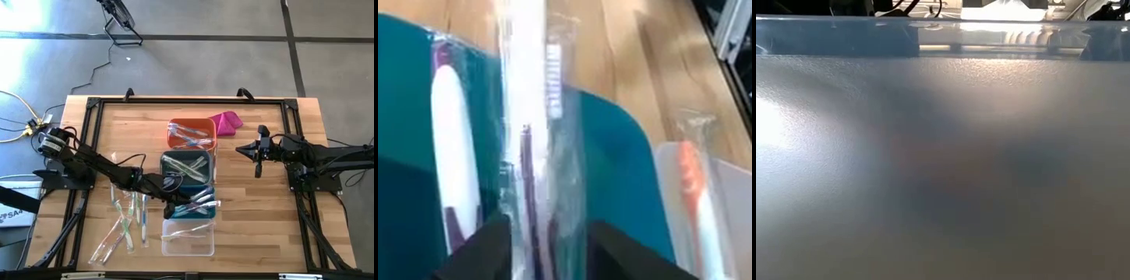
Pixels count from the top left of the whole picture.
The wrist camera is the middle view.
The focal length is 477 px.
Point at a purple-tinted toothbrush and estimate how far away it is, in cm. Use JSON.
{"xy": [536, 85], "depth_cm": 10.0}
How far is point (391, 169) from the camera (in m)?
0.21
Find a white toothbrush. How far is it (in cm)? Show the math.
Location: (452, 144)
Opposite edges: (436, 160), (474, 155)
Apparent size = √((474 - 436)² + (160 - 155)²) = 38 px
Actual size ≈ 1.3 cm
Distance = focal length × actual size / apparent size = 477 × 1.3 / 38 = 16.3 cm
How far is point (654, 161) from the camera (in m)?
0.19
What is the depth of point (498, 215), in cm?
10.4
